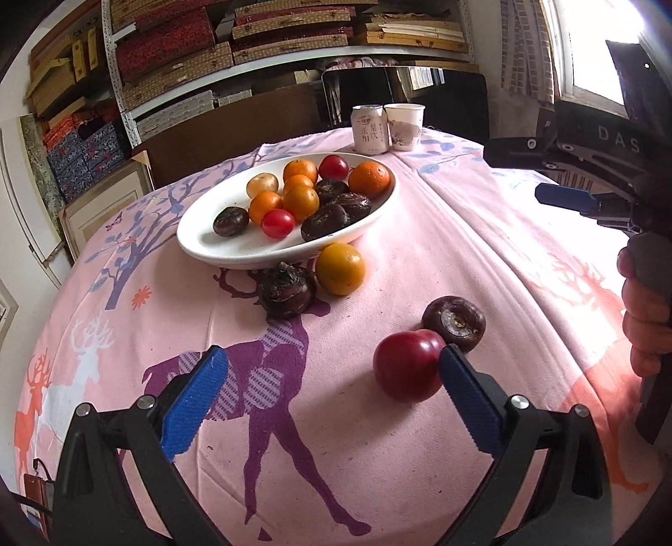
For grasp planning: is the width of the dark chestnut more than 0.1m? no
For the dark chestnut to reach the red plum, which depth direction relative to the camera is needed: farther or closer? closer
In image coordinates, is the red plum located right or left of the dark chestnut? right
